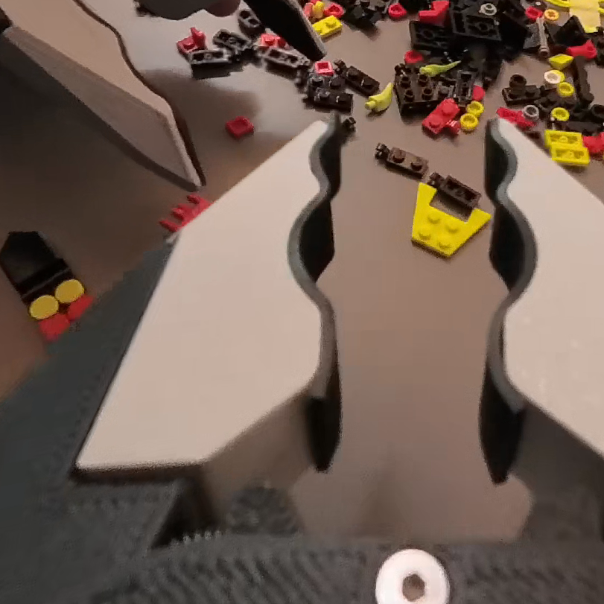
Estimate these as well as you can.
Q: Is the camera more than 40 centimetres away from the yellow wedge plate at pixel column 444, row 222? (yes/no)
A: no
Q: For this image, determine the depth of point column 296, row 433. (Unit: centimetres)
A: 7.6
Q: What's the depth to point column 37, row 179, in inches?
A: 9.6
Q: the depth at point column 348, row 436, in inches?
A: 8.0
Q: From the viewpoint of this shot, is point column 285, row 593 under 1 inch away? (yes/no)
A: no
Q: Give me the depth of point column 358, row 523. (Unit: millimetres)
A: 194
